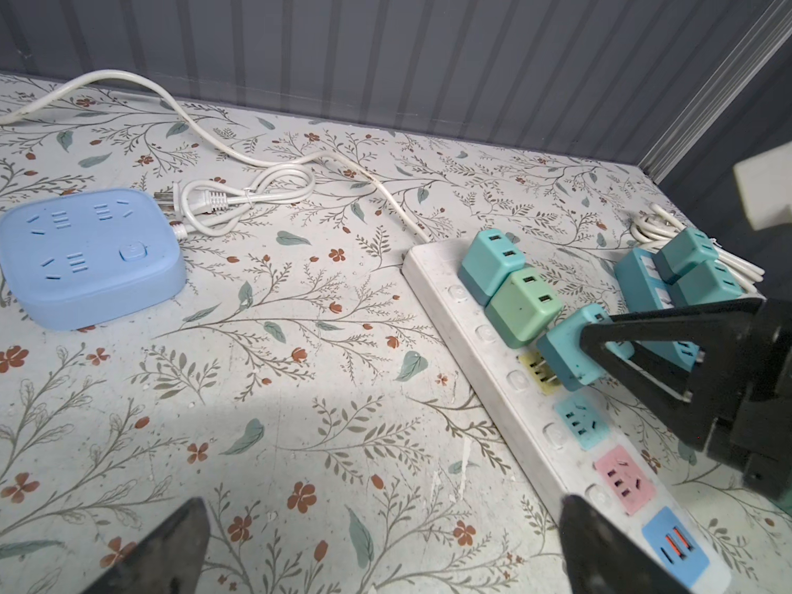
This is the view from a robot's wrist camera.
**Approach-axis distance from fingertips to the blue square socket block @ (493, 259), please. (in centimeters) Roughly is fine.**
About 20 centimeters.

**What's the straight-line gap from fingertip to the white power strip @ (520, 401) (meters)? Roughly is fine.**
About 0.19 meters.

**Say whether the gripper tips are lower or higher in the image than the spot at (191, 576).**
Higher.

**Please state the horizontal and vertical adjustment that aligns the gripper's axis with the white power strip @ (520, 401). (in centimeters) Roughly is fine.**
Right: 10 centimeters, down: 8 centimeters.

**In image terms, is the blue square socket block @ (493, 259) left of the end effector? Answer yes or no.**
No.

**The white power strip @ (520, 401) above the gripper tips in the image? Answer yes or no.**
Yes.

